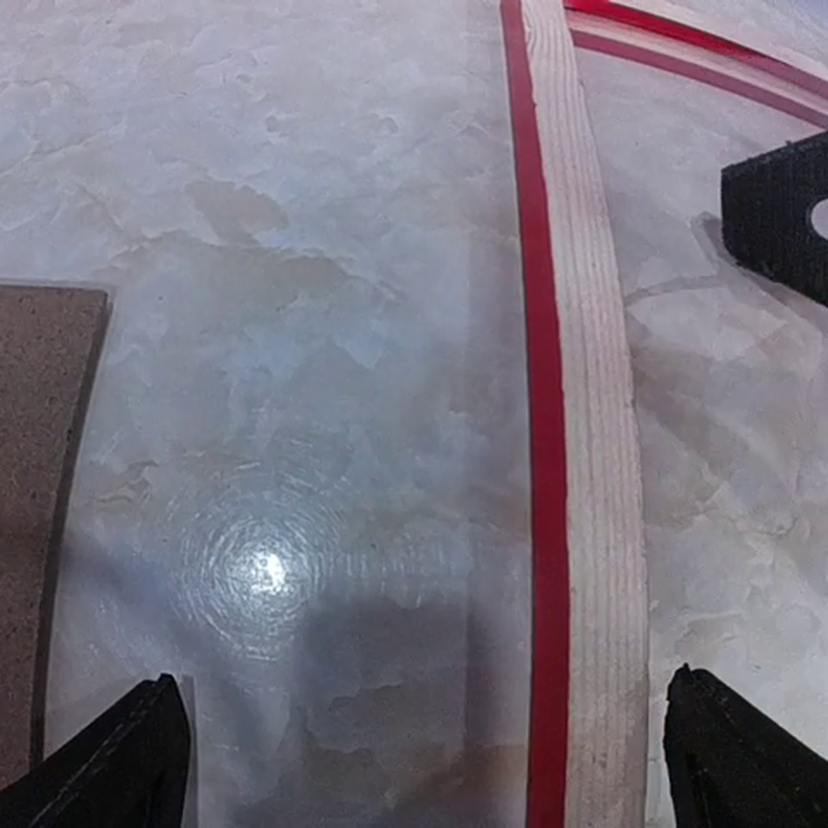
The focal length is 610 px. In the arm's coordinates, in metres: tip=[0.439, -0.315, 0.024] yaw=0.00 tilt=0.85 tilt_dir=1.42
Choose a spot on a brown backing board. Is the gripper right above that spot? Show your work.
Brown backing board: pixel (2, 357)
Going straight down, the gripper lands at: (411, 709)
Error right in the image ≈ -0.091 m
Error up in the image ≈ 0.068 m
Image right, in the arm's axes = (cos(yaw), sin(yaw)) = (cos(0.00), sin(0.00)) = (1.000, 0.000)
Image up, in the arm's axes = (-sin(yaw), cos(yaw)) = (0.000, 1.000)
Move = error right × image right + error up × image up = -0.091 × (1.000, 0.000) + 0.068 × (0.000, 1.000) = (-0.091, 0.068) m
New position = tip + move = (0.439, -0.315) + (-0.091, 0.068) = (0.348, -0.247) m
Distance to move = √((-0.091)² + 0.068²) = 0.114 m
Lined up (within 0.02 m)? 0.114 ≥ 0.02, so no
